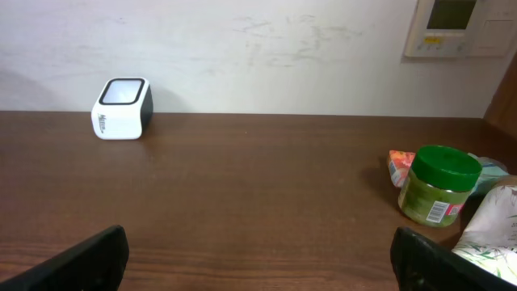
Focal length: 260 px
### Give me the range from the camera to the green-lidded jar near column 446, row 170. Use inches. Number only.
11.2

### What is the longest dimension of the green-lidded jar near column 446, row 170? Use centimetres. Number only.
10.2

